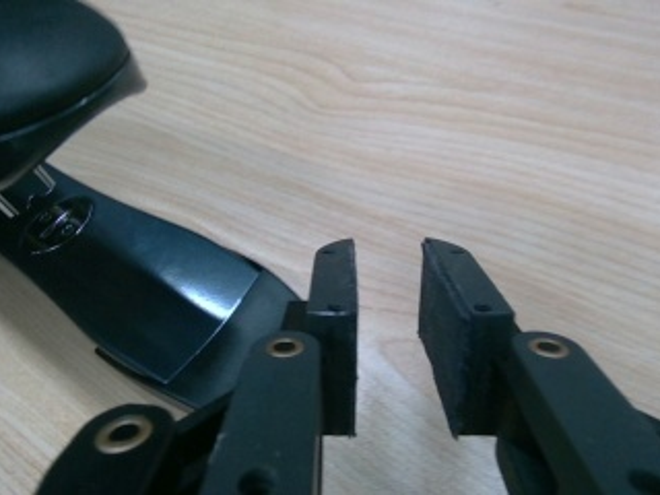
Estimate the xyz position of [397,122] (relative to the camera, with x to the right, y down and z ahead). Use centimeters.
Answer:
(3.0, -5.6, 19.9)

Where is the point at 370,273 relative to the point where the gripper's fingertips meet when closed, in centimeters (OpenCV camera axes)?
(0.0, 0.2, 4.1)

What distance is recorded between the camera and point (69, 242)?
0.535ft

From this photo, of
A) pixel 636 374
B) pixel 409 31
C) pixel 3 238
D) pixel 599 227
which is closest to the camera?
pixel 636 374

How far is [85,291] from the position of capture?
150 mm

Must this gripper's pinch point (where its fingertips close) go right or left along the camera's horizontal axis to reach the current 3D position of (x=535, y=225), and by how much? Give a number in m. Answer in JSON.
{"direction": "right", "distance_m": 0.058}

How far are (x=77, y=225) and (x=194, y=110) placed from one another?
3.60 inches

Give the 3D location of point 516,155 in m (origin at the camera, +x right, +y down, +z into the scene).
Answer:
(0.075, -0.037, 0.176)

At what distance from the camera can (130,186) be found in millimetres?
200

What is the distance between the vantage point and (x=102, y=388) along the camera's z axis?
0.468ft

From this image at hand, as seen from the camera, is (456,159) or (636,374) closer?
(636,374)

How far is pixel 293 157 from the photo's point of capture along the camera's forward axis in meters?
0.195

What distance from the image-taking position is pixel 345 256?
0.306 ft

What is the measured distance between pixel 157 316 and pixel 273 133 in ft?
0.344

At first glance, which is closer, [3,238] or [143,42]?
[3,238]

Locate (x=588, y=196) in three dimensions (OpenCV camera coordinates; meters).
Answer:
(0.094, -0.018, 0.158)

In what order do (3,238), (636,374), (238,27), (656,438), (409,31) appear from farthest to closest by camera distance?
(238,27) > (409,31) > (3,238) > (636,374) > (656,438)

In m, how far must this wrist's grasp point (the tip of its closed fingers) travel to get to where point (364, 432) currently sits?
0.045

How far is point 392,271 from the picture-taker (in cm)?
15.2

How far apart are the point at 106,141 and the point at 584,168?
216mm

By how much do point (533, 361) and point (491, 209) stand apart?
107 millimetres

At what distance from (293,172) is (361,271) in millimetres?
59

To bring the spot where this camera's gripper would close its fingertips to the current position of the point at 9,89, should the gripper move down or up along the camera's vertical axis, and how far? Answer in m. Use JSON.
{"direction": "up", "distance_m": 0.028}

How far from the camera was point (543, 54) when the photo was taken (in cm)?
21.4

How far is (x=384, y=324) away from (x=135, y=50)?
0.242m

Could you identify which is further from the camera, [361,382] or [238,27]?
[238,27]

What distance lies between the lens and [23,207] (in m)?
0.162
